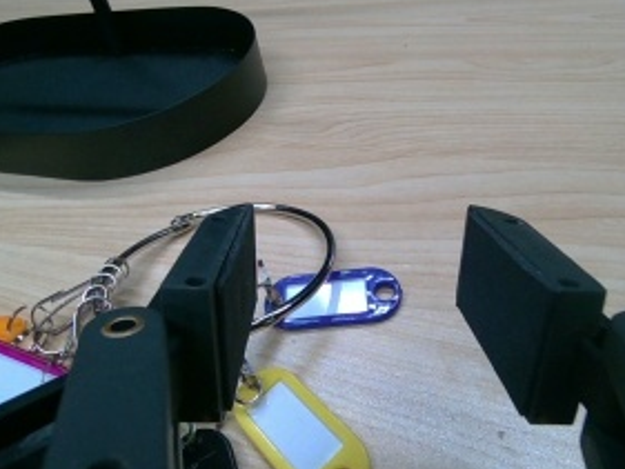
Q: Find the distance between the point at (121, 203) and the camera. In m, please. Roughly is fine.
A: Measured from the camera, the point at (121, 203) is 0.23 metres away.
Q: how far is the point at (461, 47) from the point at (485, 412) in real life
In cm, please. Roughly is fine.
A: The point at (461, 47) lies at a distance from the point at (485, 412) of about 23 centimetres.
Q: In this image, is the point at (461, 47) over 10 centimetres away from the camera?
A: Yes
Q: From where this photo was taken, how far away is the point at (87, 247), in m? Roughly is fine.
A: The point at (87, 247) is at a depth of 0.21 metres.
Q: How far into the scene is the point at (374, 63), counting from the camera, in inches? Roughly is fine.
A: In this image, the depth of the point at (374, 63) is roughly 12 inches.
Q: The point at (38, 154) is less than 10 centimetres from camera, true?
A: No
